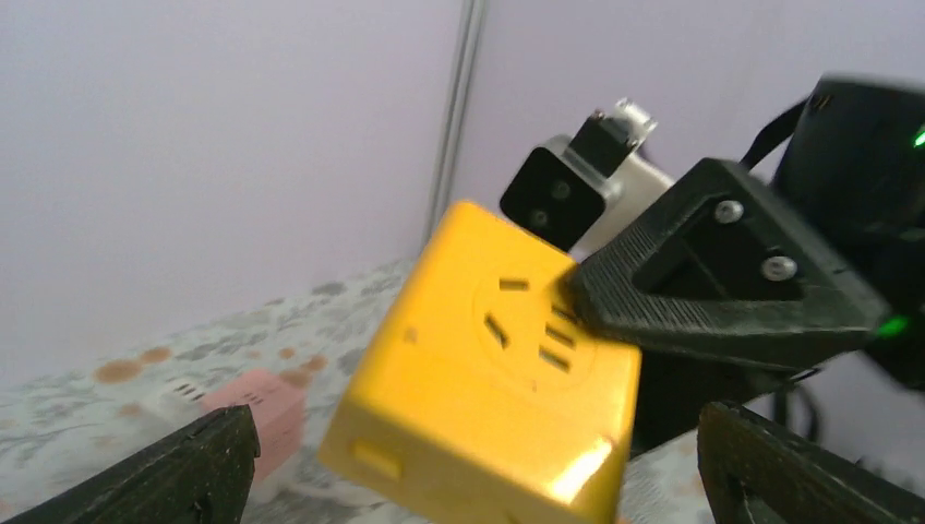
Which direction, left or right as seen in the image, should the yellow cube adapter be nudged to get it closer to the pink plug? left
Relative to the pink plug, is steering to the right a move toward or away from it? away from
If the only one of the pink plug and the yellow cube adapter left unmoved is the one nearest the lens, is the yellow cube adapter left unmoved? yes
